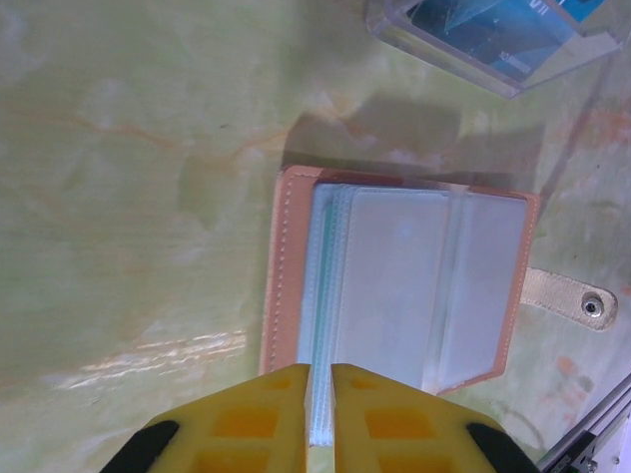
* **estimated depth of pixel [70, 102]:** 8.6 cm.
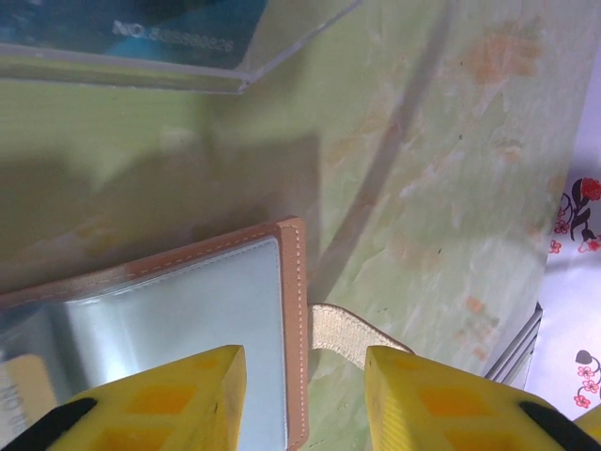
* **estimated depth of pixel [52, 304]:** 7.9 cm.
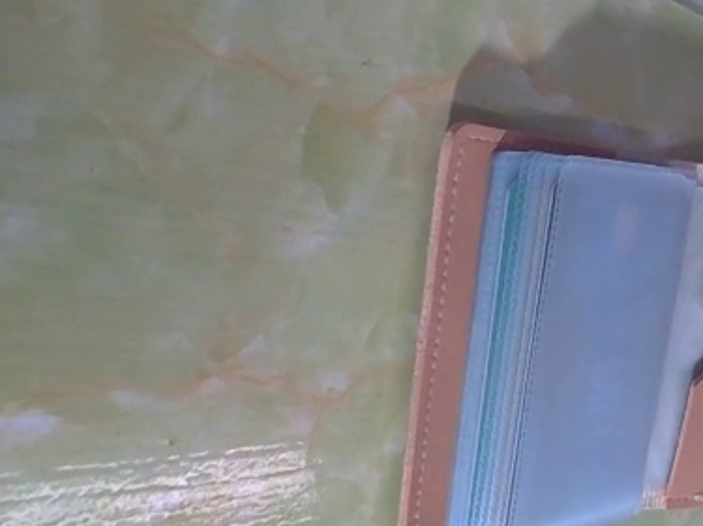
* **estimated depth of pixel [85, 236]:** 12.2 cm.
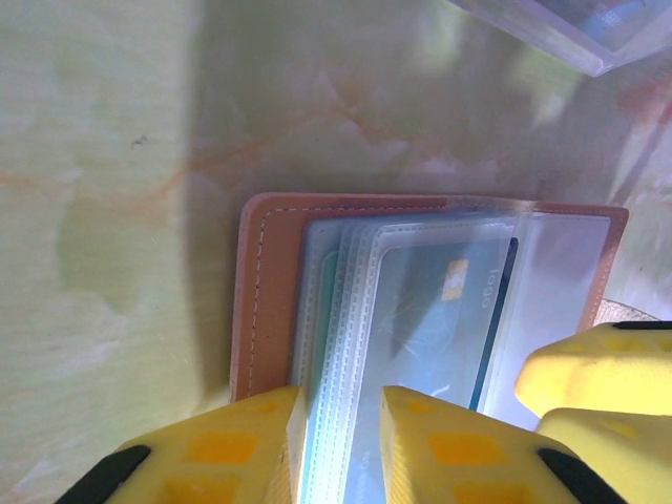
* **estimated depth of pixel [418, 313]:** 10.0 cm.
